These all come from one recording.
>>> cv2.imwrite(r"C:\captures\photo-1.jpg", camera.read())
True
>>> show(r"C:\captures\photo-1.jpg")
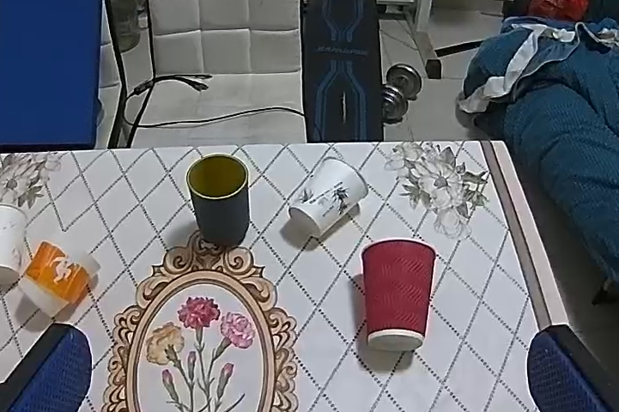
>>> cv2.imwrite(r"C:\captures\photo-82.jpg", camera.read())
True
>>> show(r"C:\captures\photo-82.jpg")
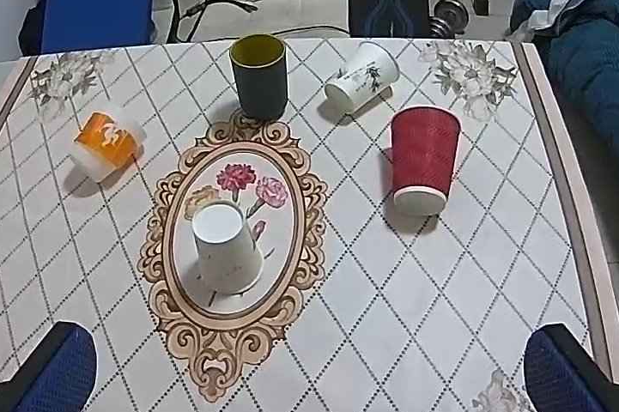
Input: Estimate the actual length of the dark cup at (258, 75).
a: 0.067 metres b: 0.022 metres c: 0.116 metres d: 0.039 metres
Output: c
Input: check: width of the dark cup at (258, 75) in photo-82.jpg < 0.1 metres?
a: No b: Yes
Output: b
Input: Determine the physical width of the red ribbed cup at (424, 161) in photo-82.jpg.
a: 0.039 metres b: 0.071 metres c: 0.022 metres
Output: b
